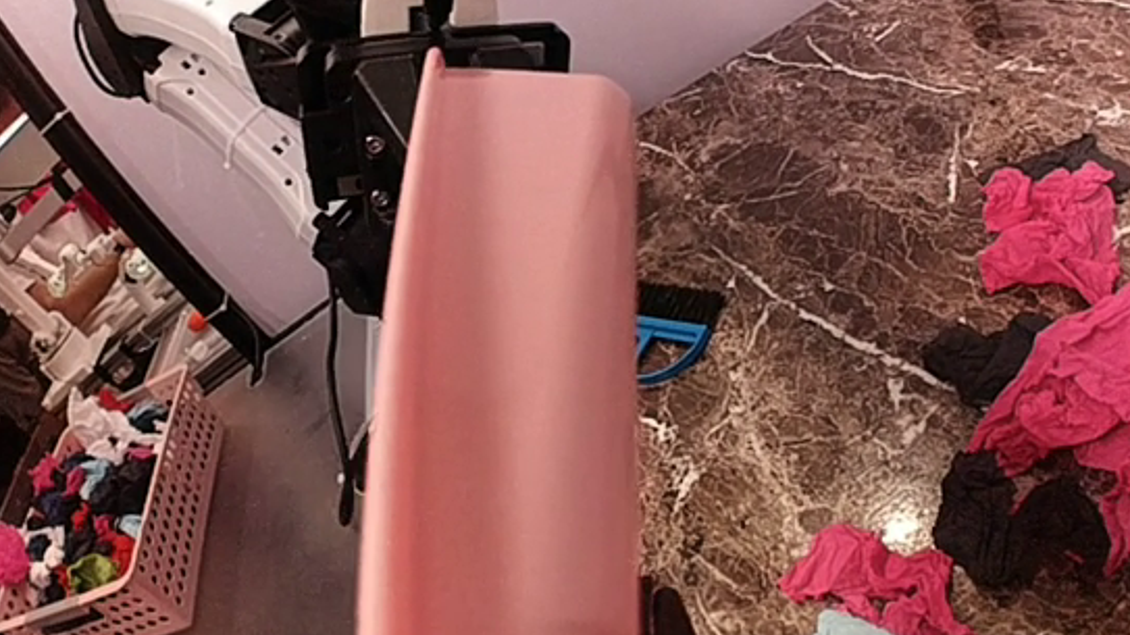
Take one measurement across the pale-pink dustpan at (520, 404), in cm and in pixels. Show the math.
Actual span ≈ 2.9 cm
Endpoints: (376, 403), (632, 406)
Span in pixels = sqrt((632 - 376)^2 + (406 - 403)^2) = 256 px
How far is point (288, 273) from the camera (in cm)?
74.2
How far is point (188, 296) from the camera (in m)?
0.69
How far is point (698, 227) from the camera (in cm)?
54.5
